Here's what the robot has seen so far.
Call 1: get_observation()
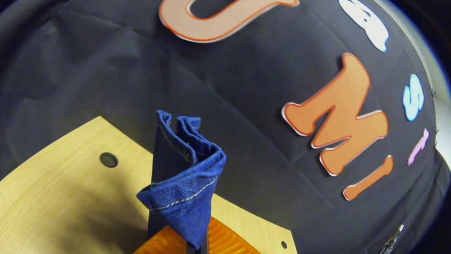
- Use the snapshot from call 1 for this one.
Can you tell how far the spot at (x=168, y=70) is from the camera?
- About 400 millimeters.
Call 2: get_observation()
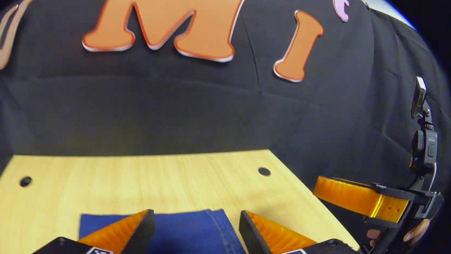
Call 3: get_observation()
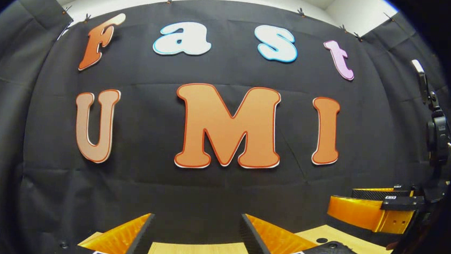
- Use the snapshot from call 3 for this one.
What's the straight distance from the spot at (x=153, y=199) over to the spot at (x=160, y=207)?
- Roughly 44 millimeters.
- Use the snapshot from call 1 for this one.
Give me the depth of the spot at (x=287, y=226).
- 736 millimeters or so.
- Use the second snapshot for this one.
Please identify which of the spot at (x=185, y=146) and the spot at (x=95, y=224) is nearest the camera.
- The spot at (x=95, y=224) sits closer.
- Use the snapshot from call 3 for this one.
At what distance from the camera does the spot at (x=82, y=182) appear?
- I'd estimate 473 millimeters.
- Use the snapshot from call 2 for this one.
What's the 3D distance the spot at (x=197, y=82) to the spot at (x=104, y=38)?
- I get 268 millimeters.
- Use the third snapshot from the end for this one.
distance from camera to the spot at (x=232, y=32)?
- About 351 millimeters from the camera.
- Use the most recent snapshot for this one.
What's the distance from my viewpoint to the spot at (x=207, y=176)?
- Approximately 564 millimeters.
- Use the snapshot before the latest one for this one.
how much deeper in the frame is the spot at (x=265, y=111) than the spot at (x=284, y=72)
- 87 millimeters.
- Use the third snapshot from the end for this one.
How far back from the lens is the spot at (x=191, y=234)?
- Its depth is about 84 millimeters.
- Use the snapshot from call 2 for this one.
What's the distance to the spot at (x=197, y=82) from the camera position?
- Maybe 426 millimeters.
